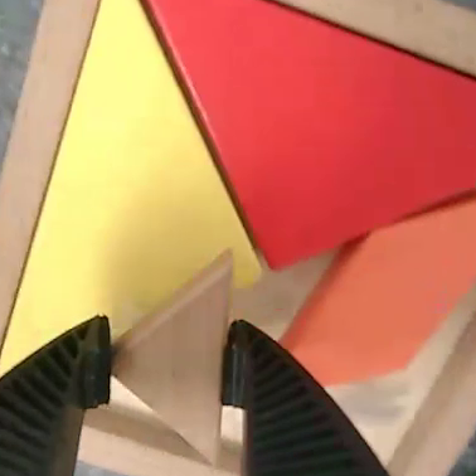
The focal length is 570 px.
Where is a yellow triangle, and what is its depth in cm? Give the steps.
Location: (116, 224)
Opposite edges: (53, 168), (241, 222)
Apparent span = sqrt((241 - 53)**2 + (222 - 168)**2) = 196 px
Real span ~ 4.5 cm
Depth = focal length * real span / apparent span = 570 * 4.5 / 196 = 13.1 cm
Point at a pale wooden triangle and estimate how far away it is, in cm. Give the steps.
Location: (184, 375)
Opposite edges: (115, 349), (222, 358)
Apparent span = sqrt((222 - 115)**2 + (358 - 349)**2) = 107 px
Real span ~ 2.3 cm
Depth = focal length * real span / apparent span = 570 * 2.3 / 107 = 12.3 cm
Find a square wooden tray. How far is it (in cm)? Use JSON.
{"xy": [20, 198], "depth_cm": 13.3}
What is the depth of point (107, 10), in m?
0.119
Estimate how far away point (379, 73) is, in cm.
11.8
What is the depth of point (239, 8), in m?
0.117
